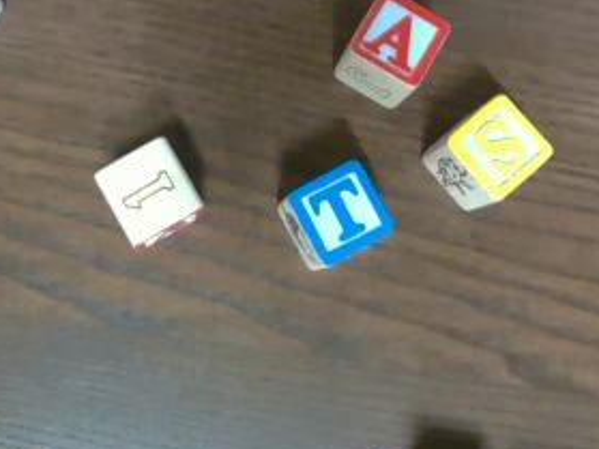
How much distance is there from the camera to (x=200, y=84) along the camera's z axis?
28.6 centimetres

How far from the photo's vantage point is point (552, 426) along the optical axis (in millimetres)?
294

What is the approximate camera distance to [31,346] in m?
0.26

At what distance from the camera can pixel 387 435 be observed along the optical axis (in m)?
0.28

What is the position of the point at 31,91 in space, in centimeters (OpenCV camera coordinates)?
(-10.9, -5.5, 27.4)

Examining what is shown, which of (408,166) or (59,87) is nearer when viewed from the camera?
(59,87)

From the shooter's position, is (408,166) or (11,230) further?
(408,166)

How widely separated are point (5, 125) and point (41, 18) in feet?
0.15

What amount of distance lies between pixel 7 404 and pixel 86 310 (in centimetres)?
4.8

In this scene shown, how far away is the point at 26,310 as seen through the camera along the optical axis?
264mm

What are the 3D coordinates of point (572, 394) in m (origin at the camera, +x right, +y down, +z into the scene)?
(0.109, 0.069, 0.297)

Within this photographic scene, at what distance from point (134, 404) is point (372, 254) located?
113 millimetres

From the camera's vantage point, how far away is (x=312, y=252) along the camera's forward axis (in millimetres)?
263

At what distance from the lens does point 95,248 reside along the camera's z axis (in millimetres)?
272

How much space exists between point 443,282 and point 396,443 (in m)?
0.07

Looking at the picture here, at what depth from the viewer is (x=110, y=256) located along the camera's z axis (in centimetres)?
27.2

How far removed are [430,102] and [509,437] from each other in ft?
0.46

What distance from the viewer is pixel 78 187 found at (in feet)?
0.90

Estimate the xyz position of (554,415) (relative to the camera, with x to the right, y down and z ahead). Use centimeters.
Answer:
(10.2, 7.7, 29.5)

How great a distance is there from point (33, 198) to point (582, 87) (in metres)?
0.23

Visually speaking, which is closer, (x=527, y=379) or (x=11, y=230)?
(x=11, y=230)
